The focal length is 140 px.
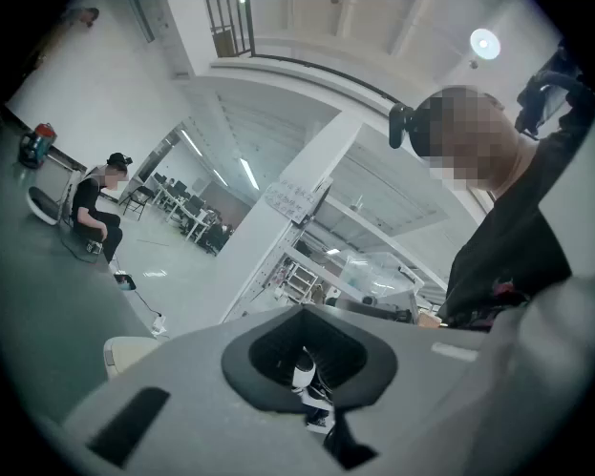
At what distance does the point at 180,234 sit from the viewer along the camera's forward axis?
3.89m

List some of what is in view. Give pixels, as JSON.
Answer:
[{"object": "bin", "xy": [127, 354]}]

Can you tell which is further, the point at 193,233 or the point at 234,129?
the point at 193,233

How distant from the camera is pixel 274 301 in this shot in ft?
3.60

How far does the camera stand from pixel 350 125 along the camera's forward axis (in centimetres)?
99.5

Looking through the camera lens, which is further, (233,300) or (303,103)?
(303,103)

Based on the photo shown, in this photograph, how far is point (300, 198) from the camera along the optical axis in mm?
839

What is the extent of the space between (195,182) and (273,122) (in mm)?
4857

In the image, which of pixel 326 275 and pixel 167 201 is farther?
pixel 167 201

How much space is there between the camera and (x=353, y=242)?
1.38 metres

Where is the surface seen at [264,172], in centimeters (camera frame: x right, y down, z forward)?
(-89.4, -176.2, 361.4)

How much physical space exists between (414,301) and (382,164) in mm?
1921

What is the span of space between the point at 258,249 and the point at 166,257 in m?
2.94

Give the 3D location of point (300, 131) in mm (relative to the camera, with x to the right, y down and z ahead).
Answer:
(38, -1543, 1803)

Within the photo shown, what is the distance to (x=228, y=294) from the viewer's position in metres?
0.72

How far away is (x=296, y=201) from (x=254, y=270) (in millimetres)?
459

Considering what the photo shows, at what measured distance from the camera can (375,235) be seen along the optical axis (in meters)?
0.93

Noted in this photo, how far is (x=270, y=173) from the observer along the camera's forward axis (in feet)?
11.32
